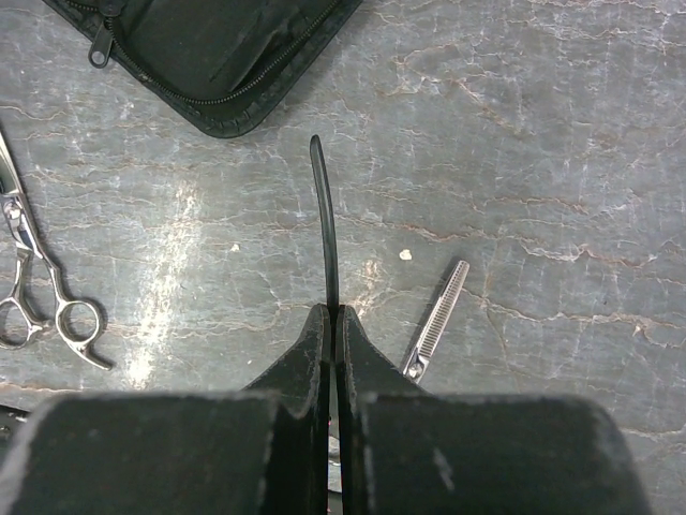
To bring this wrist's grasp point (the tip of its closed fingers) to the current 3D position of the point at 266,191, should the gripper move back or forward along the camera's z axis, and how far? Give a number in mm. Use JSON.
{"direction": "forward", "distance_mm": 88}

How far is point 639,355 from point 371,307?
0.578 ft

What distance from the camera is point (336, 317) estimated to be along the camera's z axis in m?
0.135

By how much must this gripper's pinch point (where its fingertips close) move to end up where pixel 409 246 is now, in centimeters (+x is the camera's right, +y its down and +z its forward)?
(4.2, -2.8, 9.7)

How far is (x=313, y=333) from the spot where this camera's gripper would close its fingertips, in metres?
0.033

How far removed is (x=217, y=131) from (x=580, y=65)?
214mm

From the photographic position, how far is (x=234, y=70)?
0.714 feet

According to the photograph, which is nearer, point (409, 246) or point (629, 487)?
point (629, 487)

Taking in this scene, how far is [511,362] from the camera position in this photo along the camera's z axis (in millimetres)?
257

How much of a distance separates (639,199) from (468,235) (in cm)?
11.1

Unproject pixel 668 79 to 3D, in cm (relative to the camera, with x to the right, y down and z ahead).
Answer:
(19.8, -10.8, 25.2)

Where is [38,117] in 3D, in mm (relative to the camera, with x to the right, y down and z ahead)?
(-163, -76, 224)

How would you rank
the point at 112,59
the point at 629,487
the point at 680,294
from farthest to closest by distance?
the point at 680,294
the point at 112,59
the point at 629,487

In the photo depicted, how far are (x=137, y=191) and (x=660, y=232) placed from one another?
0.314m

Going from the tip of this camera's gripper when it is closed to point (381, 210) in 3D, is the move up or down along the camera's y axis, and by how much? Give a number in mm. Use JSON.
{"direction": "up", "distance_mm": 48}

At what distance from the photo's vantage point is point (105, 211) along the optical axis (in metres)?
0.230

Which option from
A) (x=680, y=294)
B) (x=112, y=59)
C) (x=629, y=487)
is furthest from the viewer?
(x=680, y=294)

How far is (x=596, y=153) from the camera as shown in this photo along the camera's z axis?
0.251 m

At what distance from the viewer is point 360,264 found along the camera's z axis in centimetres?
24.4

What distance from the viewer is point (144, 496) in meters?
0.030

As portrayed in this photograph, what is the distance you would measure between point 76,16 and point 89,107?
46 mm

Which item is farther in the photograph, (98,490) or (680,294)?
(680,294)

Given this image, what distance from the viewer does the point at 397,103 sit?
0.785ft

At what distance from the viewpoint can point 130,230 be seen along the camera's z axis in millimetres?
232

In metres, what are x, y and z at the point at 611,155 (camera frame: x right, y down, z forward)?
(0.164, -0.063, 0.252)

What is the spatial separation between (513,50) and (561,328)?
0.169 metres

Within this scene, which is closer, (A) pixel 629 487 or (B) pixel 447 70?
(A) pixel 629 487
